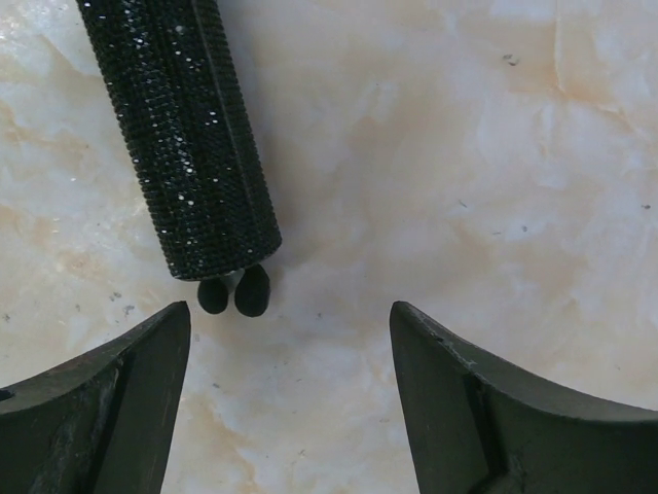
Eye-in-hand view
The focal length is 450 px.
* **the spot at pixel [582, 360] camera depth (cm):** 20
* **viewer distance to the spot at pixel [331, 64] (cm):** 16
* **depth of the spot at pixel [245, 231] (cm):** 13
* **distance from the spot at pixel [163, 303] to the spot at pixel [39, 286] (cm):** 5
